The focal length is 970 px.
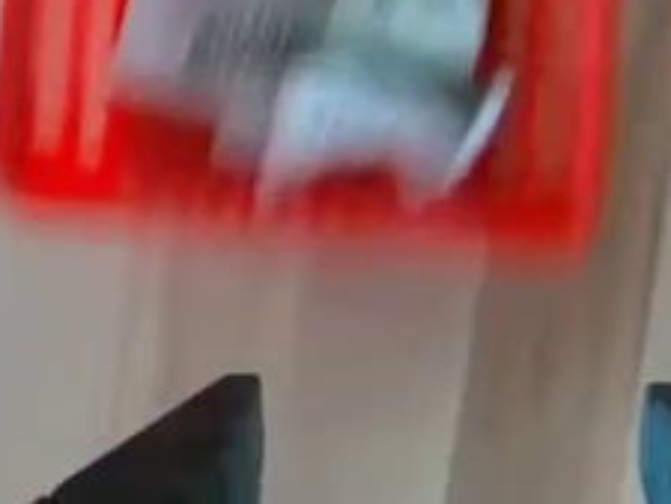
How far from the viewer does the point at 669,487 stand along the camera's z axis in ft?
0.321

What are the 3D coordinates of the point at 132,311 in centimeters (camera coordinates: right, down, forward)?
(-4.7, 1.4, 22.8)

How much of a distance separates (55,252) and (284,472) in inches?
2.94

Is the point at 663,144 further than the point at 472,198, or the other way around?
the point at 663,144

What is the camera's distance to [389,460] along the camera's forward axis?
0.232 m

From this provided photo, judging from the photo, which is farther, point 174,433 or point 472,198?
point 472,198

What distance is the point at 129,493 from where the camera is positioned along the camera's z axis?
7.7 cm

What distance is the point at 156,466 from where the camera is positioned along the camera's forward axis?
0.273ft

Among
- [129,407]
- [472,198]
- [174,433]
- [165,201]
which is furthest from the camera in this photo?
[129,407]

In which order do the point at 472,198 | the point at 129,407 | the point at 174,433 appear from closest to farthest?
the point at 174,433
the point at 472,198
the point at 129,407

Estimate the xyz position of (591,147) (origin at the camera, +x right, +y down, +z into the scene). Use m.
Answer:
(0.048, -0.019, 0.179)

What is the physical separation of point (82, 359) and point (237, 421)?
14.2 cm

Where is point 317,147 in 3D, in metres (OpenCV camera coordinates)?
(-0.004, -0.022, 0.206)

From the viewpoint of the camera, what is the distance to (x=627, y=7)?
0.235 meters

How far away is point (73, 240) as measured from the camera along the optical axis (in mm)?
227

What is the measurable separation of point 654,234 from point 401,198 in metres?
0.076

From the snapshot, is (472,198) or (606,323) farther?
(606,323)

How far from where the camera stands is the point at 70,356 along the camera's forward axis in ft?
0.745

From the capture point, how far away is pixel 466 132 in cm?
20.9

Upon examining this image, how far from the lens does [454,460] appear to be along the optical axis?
233mm

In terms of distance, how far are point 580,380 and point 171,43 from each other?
4.91 inches

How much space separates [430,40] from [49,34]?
8.0 centimetres

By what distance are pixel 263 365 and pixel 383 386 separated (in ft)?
0.095
